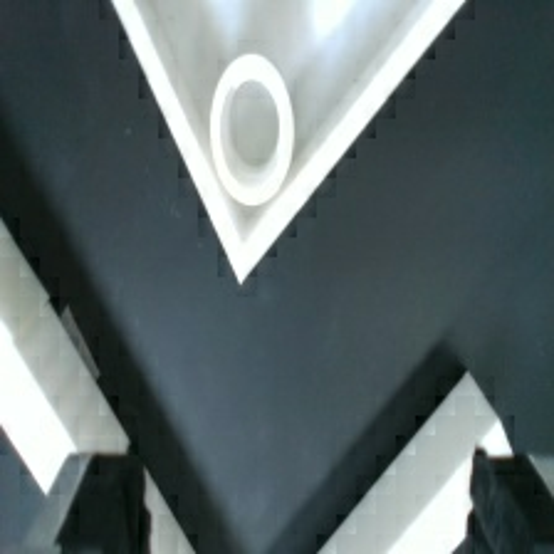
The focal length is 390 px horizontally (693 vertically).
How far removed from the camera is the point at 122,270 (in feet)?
0.648

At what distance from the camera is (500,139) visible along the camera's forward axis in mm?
196

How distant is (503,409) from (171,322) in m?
0.185

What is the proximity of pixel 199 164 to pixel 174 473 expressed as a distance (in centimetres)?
10.6

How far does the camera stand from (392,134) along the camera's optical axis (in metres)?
0.193

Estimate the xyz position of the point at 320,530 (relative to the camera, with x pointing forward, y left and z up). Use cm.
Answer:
(22.9, -2.3, -8.5)

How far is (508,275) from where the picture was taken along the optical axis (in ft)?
0.682

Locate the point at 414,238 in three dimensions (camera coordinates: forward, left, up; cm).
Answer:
(20.2, -6.9, 1.0)

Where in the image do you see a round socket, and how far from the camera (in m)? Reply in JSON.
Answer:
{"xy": [253, 124], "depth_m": 0.185}

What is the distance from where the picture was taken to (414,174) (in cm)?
19.6

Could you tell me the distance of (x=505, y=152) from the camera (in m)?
0.197

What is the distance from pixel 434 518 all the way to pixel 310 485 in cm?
6.6

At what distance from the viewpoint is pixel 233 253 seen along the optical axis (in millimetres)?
177

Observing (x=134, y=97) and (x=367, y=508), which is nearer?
(x=134, y=97)

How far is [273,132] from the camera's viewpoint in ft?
0.611

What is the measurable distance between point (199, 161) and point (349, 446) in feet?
0.403

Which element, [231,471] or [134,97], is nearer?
[134,97]
